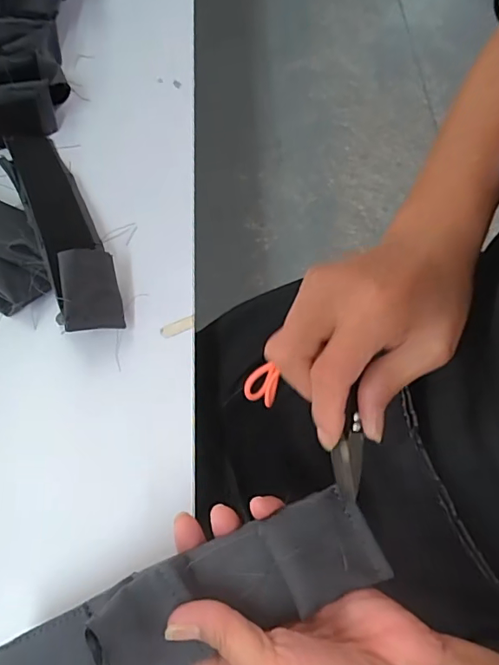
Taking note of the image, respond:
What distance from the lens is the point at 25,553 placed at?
0.28 meters

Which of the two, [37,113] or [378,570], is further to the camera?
[37,113]

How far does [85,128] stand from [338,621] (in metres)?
0.41

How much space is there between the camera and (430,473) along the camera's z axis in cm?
31.0

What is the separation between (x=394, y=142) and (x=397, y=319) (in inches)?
58.38

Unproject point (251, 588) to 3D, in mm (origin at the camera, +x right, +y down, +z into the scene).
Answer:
(-1, 123, 235)

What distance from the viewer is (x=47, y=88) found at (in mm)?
379

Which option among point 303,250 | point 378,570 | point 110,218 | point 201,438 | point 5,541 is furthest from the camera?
point 303,250

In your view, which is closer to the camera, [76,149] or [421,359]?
[421,359]

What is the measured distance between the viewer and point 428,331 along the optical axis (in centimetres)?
24.2

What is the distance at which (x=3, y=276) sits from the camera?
327 mm

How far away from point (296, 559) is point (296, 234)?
3.960 feet

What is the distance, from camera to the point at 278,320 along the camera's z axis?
45.9 cm

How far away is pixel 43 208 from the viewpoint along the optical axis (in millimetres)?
340

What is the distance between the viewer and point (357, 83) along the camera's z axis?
160.6cm

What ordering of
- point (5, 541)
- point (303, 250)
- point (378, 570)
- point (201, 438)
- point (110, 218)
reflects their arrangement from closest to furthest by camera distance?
point (378, 570) < point (5, 541) < point (110, 218) < point (201, 438) < point (303, 250)

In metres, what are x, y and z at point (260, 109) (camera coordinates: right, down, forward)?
(0.019, -0.656, 1.451)

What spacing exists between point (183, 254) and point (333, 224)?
1.08 m

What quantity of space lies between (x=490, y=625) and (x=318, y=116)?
1.49m

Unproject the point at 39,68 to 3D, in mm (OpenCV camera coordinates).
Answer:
(-181, -225, 390)

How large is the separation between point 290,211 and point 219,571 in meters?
1.24

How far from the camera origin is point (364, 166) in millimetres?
1491

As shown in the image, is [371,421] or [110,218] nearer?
[371,421]
